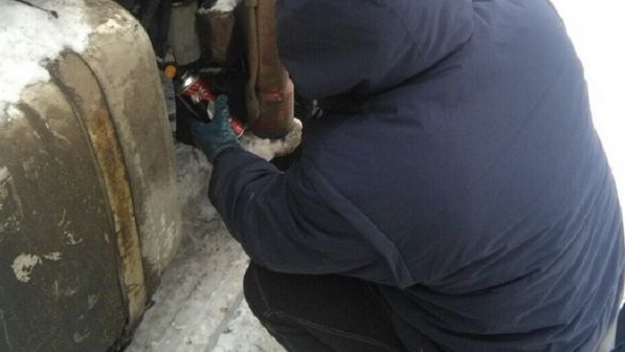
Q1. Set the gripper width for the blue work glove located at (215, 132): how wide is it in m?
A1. 0.12 metres

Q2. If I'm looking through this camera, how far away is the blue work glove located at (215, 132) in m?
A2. 2.73 metres

